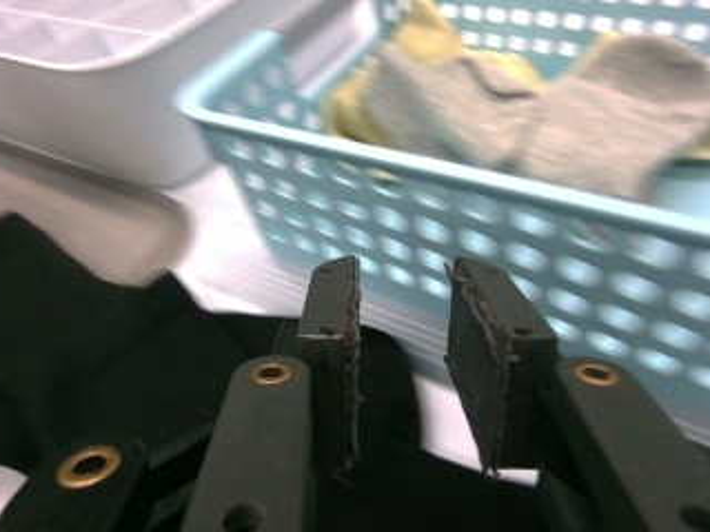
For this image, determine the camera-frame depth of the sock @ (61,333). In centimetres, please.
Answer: 20.4cm
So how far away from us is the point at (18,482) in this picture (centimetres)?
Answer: 17.5cm
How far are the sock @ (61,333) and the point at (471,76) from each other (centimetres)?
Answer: 23.0cm
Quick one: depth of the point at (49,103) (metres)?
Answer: 0.254m
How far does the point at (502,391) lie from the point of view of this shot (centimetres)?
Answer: 7.4cm
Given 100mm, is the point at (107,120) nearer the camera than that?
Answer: no
